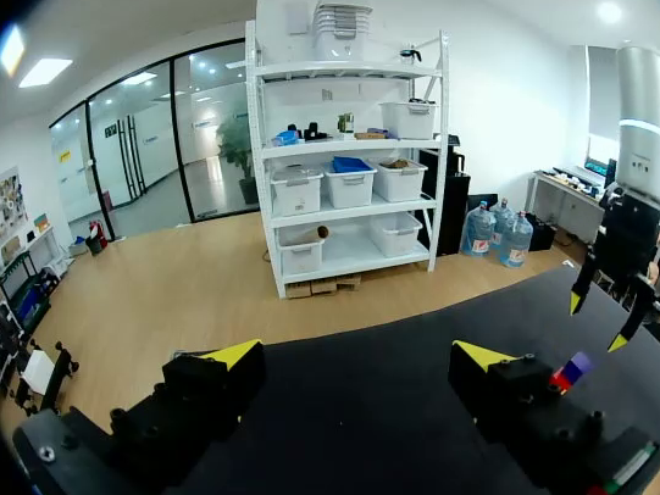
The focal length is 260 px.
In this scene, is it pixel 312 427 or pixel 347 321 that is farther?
pixel 347 321

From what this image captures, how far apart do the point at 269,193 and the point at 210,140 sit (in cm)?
174.5

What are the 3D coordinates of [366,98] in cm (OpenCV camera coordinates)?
(23.6, -106.3, 159.2)

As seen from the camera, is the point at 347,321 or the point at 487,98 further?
the point at 487,98

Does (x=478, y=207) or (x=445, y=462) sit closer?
(x=445, y=462)

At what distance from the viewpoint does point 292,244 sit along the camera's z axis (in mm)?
1562

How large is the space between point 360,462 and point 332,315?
126.7 cm

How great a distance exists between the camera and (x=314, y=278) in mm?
1743

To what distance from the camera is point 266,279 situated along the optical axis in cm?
186.7

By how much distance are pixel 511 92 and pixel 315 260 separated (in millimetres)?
2308

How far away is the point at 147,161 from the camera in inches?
94.91

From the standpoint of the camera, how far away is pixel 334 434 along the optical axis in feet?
1.010

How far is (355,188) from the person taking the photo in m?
1.442

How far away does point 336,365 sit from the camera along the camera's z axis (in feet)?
1.397

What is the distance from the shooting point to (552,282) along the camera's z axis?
1.768ft

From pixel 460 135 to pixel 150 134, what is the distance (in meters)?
3.261

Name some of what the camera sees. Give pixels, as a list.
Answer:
- purple cube (581, 365)

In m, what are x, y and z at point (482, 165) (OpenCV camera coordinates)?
(1.336, -0.745, 1.909)
